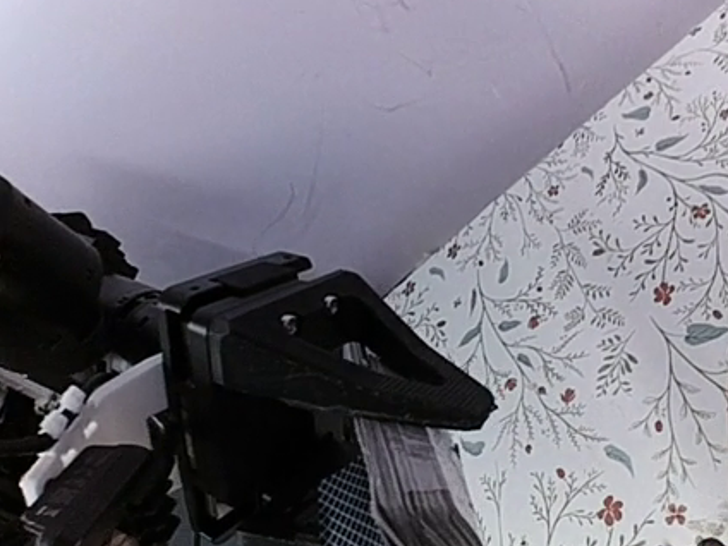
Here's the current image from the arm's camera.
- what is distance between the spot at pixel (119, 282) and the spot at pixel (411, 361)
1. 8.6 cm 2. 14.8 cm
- 2.
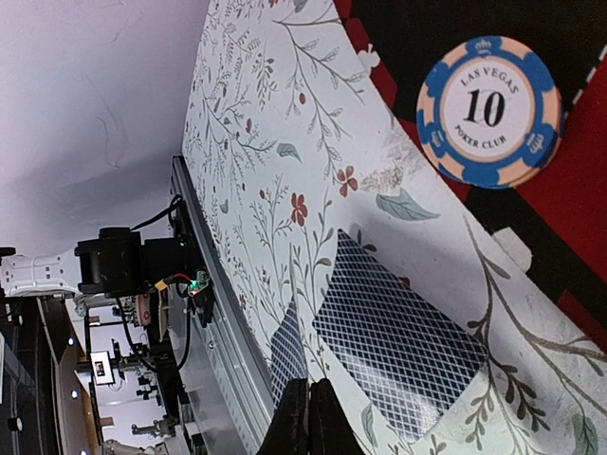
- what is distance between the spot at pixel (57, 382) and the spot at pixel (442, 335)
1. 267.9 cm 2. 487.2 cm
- 2.
